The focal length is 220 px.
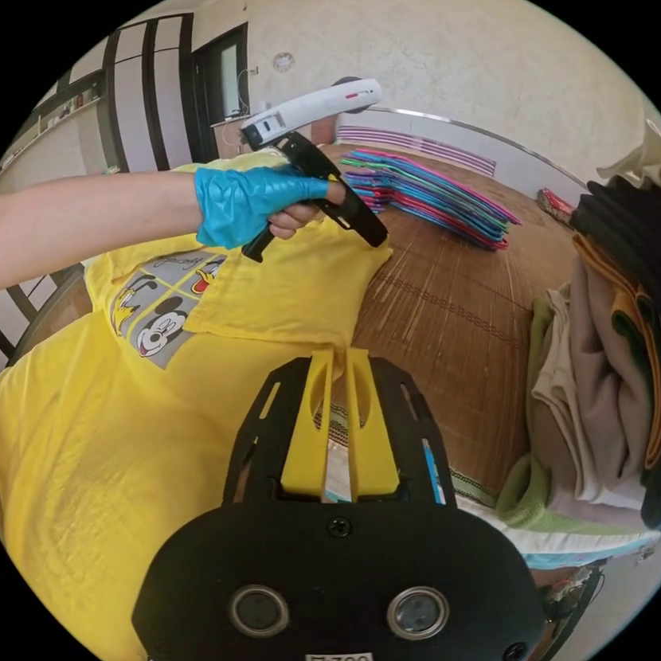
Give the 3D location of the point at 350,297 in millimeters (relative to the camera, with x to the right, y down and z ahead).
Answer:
(26, -43, 285)

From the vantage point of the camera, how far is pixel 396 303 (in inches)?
11.96

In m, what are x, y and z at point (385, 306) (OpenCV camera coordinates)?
(0.076, -0.034, 0.299)

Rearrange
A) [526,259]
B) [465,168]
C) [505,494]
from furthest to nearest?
1. [465,168]
2. [526,259]
3. [505,494]

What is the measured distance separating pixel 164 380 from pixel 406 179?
1.946ft

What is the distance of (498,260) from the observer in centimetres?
42.5

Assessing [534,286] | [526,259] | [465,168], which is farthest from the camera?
[465,168]

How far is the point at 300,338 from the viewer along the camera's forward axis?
238mm

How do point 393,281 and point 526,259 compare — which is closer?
point 393,281

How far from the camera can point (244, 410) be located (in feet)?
0.619

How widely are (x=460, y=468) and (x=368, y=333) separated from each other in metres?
0.183

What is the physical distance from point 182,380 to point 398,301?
0.949 ft

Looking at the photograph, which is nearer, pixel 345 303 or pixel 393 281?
pixel 345 303

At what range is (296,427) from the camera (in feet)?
0.240

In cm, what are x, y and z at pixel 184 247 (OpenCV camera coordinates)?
(-27.6, -16.3, 35.9)

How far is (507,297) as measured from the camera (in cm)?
33.5

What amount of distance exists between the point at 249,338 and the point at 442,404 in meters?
0.223

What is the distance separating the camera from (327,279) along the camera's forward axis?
30.4cm

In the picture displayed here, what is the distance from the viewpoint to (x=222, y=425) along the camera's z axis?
7.16 inches

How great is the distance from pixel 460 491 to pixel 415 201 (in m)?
0.599

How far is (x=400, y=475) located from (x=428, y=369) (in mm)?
203

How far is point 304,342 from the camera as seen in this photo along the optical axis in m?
0.238
